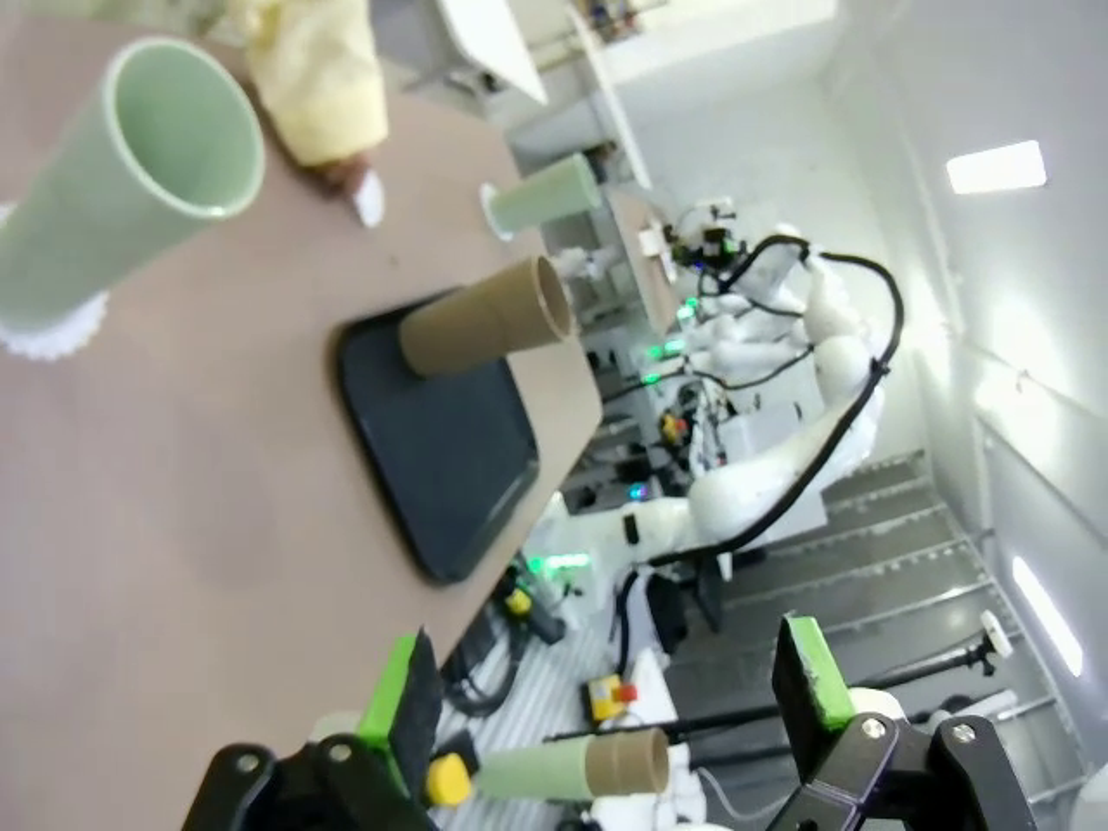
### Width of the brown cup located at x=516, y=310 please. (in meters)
0.072

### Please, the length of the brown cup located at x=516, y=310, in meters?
0.172

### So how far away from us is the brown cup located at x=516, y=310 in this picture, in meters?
0.554

